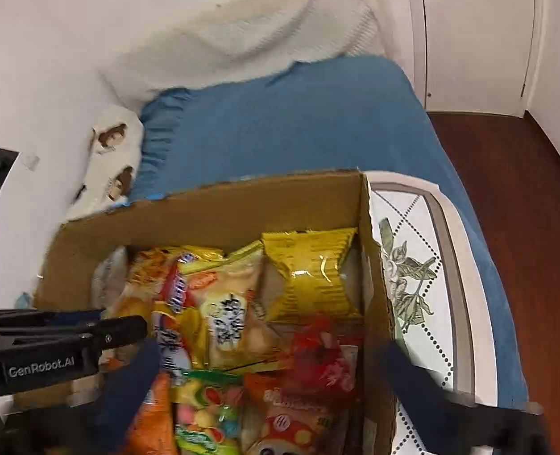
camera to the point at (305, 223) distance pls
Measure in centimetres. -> 23.5 centimetres
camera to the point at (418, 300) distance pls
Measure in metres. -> 0.219 metres
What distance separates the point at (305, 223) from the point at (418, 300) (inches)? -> 4.9 inches
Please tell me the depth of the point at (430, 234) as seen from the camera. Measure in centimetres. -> 25.8 centimetres
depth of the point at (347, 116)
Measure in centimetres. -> 90.5 centimetres
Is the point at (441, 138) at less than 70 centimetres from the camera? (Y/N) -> N
